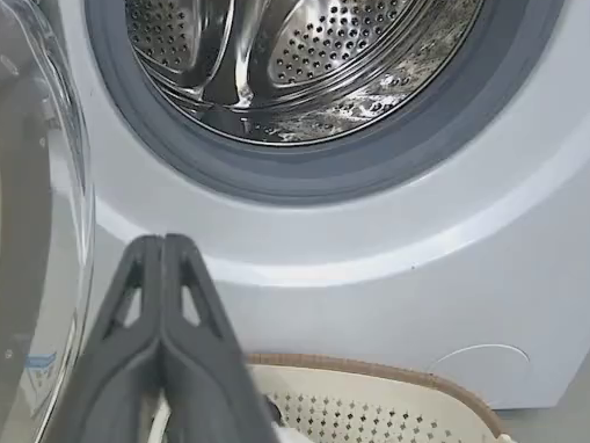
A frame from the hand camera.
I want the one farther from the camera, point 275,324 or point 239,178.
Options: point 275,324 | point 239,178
point 275,324
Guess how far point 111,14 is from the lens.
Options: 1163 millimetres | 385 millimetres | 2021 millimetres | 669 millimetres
385 millimetres
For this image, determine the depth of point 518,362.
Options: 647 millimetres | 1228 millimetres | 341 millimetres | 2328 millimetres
647 millimetres
